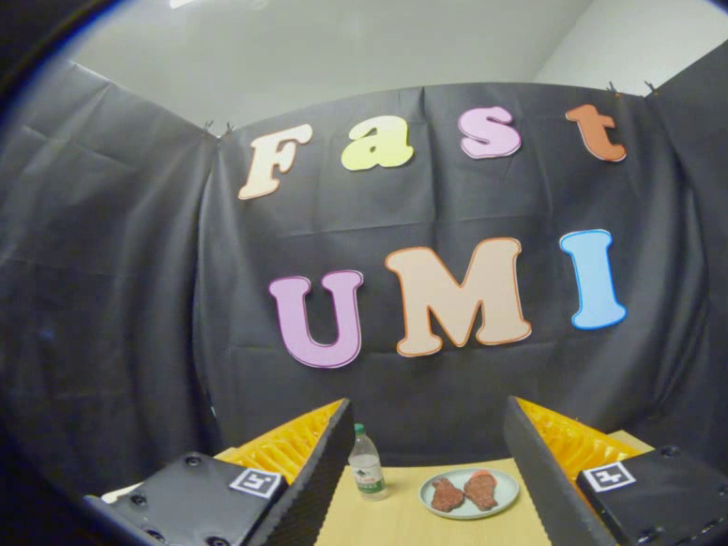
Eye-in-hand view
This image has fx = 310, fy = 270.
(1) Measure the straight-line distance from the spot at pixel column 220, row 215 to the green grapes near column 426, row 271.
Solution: I don't see any green grapes in this image.
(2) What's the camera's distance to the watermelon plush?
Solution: There isn't a watermelon plush in this view.
(3) Now find how far the spot at pixel column 493, row 308 is from the spot at pixel column 520, row 287.
Solution: It comes to 3.8 inches.
(4) Estimate the distance that separates the small round pale-green plate near column 510, row 495 and the spot at pixel column 539, row 313.
Solution: Around 21.2 inches.
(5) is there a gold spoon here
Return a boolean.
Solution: False
